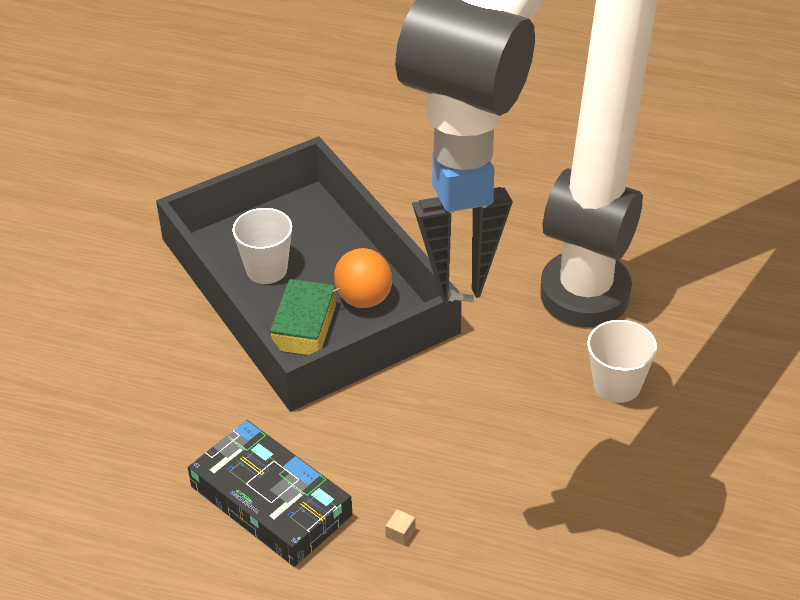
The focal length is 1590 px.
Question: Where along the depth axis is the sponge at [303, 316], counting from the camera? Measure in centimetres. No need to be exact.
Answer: 209

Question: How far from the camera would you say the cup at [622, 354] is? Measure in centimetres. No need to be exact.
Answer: 206

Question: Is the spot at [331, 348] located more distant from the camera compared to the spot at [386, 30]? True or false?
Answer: false

